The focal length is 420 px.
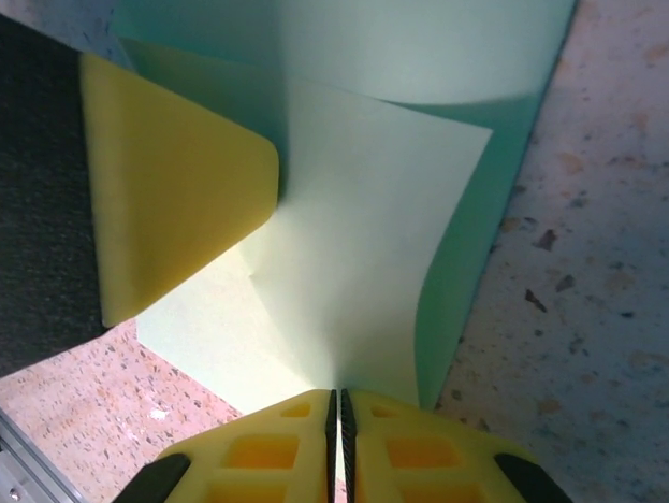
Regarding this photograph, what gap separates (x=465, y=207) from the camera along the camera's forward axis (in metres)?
0.067

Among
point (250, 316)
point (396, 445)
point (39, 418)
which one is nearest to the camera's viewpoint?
point (396, 445)

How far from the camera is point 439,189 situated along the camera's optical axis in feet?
0.224

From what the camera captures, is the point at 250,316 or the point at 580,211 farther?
the point at 250,316

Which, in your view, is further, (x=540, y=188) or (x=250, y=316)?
(x=250, y=316)

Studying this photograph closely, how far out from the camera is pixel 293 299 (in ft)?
0.309

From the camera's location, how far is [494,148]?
63 millimetres

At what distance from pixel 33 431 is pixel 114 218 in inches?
10.46

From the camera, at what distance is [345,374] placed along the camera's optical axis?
91 mm

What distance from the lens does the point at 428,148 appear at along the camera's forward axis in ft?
0.222

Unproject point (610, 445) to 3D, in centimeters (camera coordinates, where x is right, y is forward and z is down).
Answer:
(4.5, 6.7, 3.1)

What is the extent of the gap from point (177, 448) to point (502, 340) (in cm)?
5.6

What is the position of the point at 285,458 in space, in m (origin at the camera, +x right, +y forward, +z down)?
(-0.008, 0.068, 0.034)

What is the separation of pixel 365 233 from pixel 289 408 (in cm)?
3.6

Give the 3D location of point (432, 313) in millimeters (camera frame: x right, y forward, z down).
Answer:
(18, 76, 11)

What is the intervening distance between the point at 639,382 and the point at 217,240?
69 millimetres

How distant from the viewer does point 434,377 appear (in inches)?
3.18

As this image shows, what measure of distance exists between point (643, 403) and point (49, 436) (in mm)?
276

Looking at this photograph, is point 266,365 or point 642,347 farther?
point 266,365

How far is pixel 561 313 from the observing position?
65 mm

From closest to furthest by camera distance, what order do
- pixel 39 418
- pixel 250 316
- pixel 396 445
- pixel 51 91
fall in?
pixel 51 91 → pixel 396 445 → pixel 250 316 → pixel 39 418

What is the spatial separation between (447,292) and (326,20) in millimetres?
51

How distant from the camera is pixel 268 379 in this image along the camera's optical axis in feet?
0.357
